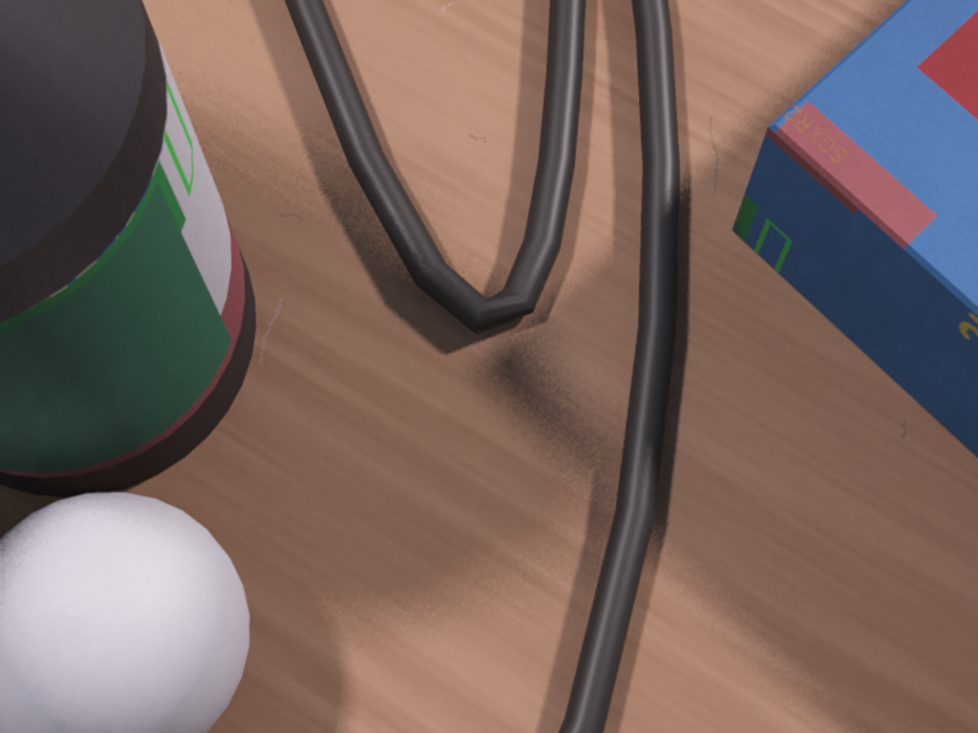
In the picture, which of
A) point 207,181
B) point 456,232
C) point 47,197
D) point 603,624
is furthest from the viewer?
point 456,232

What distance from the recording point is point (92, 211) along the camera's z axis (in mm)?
206

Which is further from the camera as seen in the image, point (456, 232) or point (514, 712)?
point (456, 232)

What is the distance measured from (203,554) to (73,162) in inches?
3.11

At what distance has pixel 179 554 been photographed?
0.833 ft

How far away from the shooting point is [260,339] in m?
0.303

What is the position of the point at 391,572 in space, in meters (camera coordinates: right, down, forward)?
(-0.017, 0.036, 0.290)

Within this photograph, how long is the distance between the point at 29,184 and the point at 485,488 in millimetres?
119

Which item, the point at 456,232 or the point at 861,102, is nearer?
the point at 861,102

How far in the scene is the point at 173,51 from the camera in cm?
32.1

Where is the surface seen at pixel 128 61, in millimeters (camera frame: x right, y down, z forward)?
(-44, -37, 206)

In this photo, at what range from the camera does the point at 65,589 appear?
245 millimetres

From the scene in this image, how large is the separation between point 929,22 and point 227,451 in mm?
140

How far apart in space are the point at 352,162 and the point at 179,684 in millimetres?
105

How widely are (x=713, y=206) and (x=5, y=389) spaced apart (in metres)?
0.137

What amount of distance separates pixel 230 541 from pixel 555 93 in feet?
0.331

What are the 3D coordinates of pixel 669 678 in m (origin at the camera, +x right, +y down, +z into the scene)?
(0.031, 0.053, 0.284)

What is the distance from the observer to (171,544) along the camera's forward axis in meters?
0.254

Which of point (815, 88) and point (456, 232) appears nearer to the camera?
point (815, 88)

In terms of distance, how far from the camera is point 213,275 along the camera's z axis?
0.858ft

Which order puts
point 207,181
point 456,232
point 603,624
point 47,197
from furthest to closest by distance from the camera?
point 456,232 → point 603,624 → point 207,181 → point 47,197

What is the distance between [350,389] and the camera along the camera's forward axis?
11.82 inches

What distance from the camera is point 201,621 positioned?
0.252 metres
